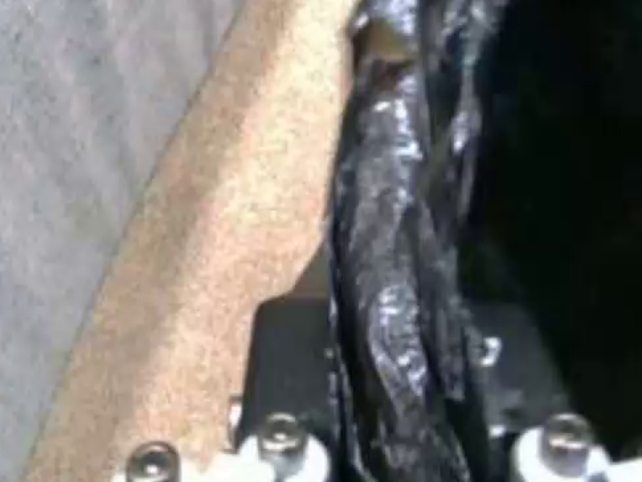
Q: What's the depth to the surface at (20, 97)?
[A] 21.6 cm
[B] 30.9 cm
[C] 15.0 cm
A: [B]
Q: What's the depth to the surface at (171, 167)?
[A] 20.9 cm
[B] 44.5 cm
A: [B]
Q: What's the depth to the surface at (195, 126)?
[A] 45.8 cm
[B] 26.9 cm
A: [A]
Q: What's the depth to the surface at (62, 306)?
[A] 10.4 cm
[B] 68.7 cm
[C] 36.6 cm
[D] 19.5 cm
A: [C]
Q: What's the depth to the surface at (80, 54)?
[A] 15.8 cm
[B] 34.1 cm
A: [B]
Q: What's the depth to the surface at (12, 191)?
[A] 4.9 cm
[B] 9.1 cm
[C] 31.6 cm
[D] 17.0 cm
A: [C]
